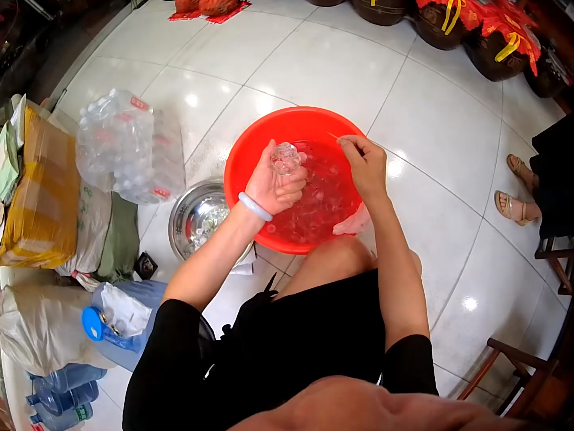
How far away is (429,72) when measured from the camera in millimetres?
860

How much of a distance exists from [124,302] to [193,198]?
434 mm

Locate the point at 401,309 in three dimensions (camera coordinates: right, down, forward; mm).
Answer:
(176, 139, 323)

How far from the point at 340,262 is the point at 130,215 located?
2.913 feet

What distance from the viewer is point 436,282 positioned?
73.9 centimetres

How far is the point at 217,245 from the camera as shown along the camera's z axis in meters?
0.36

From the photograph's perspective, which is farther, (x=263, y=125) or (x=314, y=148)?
(x=314, y=148)

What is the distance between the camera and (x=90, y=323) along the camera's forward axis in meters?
0.49

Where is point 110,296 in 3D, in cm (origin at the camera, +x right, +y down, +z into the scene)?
(-50.3, 23.0, 54.3)

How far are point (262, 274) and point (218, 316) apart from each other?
0.882ft

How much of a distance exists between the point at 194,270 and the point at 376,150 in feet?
1.06

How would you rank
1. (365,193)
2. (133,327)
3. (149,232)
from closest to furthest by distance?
(365,193) → (133,327) → (149,232)

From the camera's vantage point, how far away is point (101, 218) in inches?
28.23

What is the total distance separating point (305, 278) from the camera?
0.44 m

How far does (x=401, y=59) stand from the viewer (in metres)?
0.90

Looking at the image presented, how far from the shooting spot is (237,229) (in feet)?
1.21

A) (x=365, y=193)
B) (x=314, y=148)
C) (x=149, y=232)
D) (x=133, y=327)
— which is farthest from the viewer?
(x=149, y=232)

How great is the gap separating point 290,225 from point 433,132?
69.2 cm

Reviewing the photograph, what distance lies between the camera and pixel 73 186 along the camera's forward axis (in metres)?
0.57

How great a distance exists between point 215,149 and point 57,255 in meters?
0.72

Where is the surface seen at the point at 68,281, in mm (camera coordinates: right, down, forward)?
(-860, 252, 658)
